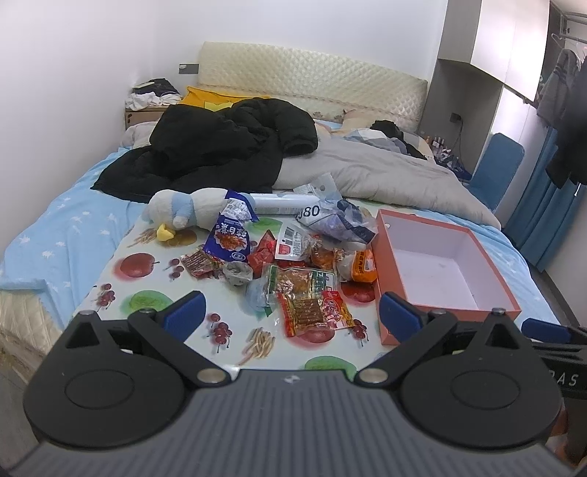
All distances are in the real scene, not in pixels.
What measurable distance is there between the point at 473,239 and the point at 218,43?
2.05 metres

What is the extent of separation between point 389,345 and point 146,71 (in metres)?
2.38

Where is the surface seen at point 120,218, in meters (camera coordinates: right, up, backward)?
(-0.475, 0.031, -0.649)

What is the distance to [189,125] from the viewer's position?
77.8 cm

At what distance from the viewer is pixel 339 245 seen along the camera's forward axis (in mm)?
724

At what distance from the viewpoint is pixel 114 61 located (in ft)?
4.04

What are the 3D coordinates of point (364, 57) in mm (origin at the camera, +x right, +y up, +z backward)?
(554, 1329, -1754)

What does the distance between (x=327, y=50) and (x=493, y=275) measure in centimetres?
192.1

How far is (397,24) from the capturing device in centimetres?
156.7

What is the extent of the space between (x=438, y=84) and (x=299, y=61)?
113.5cm

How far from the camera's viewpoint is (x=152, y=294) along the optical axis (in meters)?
0.48

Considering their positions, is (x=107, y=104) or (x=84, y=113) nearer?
(x=84, y=113)

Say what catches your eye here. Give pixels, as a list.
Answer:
- bed (55, 228)

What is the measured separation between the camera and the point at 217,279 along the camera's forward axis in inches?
21.86

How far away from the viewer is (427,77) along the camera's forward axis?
179.9 cm

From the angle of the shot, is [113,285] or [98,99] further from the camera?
[98,99]

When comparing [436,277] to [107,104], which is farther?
[107,104]

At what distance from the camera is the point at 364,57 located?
1.76m
